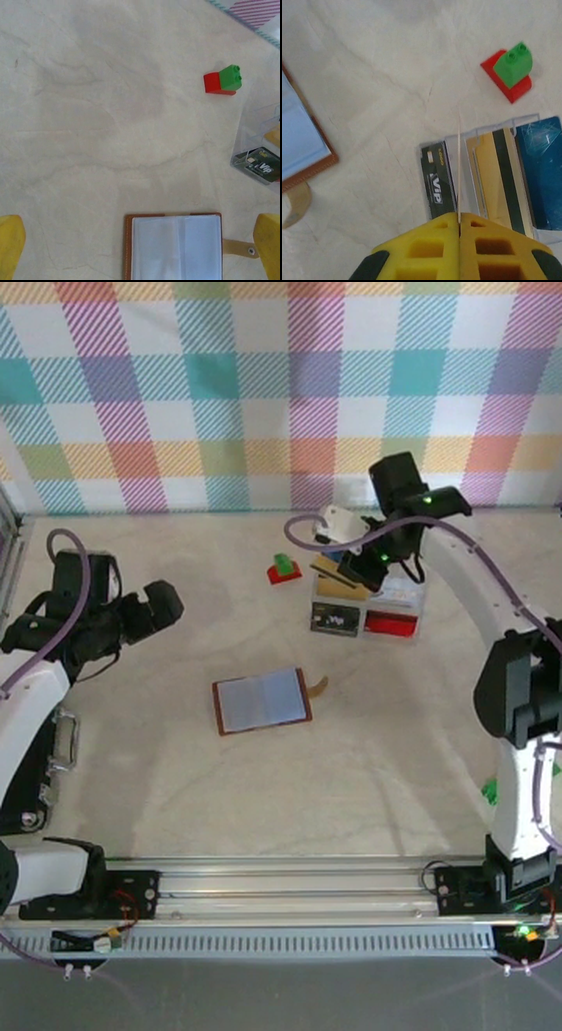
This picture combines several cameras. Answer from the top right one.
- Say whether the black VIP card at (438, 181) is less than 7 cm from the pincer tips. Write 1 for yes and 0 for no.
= 0
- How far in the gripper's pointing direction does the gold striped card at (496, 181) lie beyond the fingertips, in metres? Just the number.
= 0.092
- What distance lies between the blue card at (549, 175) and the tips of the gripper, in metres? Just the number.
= 0.106
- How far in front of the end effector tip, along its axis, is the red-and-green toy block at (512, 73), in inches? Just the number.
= 7.2
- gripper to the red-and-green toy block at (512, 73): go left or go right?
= right
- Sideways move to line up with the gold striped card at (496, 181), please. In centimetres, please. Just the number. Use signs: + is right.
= 3.3
